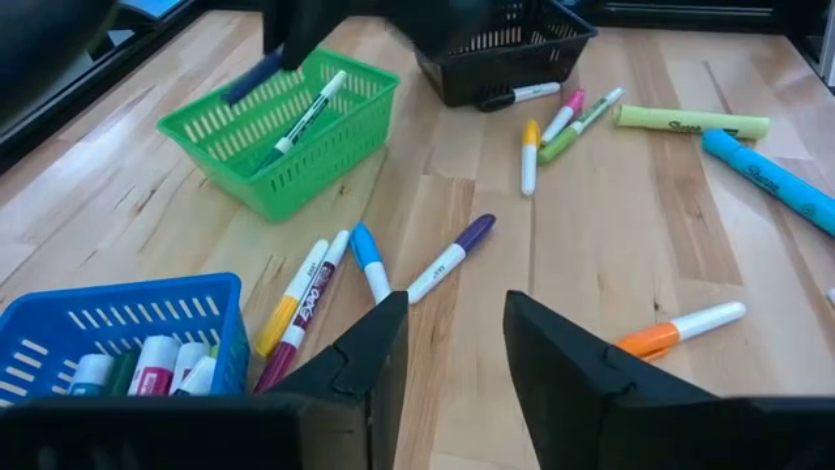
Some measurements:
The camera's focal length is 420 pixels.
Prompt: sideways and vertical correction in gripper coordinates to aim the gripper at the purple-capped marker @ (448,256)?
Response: Right 0.7cm, then down 4.8cm.

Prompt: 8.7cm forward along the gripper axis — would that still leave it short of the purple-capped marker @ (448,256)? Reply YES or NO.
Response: YES.

